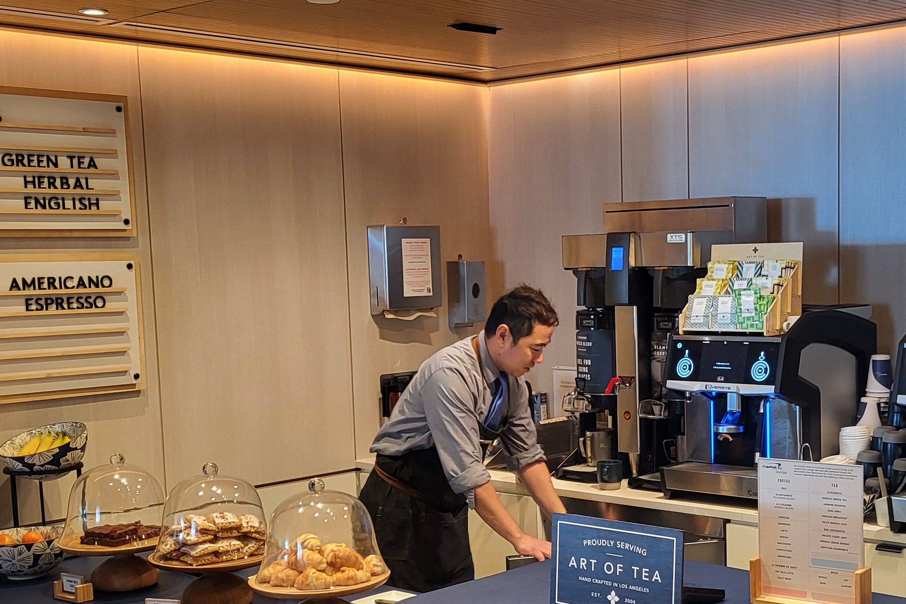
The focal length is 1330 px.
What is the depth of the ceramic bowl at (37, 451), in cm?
368.0
